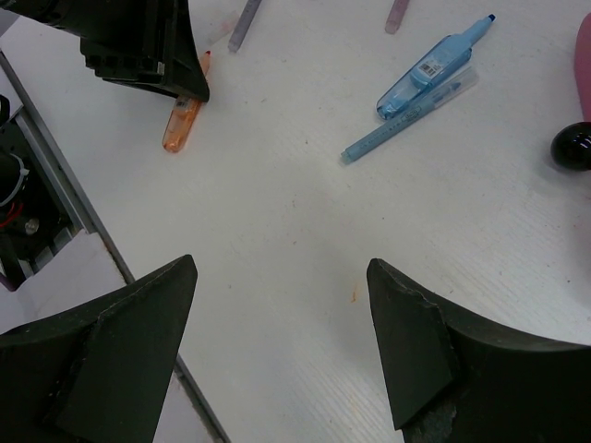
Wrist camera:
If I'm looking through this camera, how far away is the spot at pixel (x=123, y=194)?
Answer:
Roughly 37.2 cm from the viewpoint.
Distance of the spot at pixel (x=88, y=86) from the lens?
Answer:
Around 44.2 cm.
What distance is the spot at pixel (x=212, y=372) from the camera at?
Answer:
The depth is 28.8 cm.
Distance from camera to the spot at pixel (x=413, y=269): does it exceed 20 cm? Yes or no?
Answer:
yes
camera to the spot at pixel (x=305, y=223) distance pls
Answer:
About 29.6 cm.
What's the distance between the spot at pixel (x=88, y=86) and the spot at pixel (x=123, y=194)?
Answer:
~17.4 cm
